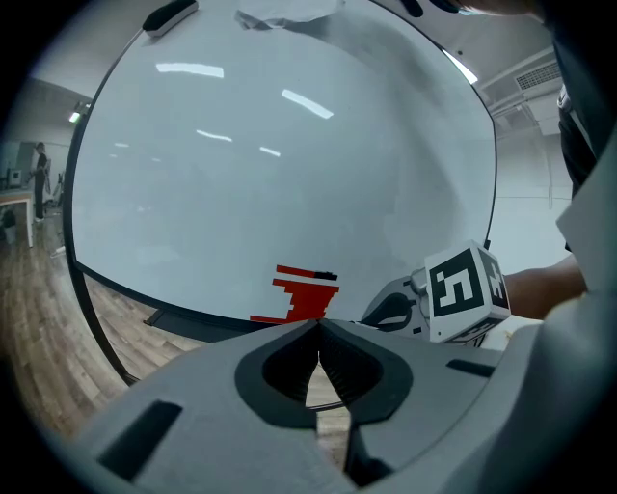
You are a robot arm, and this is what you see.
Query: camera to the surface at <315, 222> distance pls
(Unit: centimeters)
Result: 19.2 centimeters or so.
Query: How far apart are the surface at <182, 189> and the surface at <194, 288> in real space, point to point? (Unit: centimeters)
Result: Just about 13.9 centimeters.
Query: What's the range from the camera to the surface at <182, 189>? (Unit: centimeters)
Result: About 14.2 centimeters from the camera.
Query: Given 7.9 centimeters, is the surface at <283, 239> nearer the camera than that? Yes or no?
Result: no
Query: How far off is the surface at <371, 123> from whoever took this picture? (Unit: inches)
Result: Depth: 6.8 inches.
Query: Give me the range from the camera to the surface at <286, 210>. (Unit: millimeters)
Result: It's about 180 millimeters away.
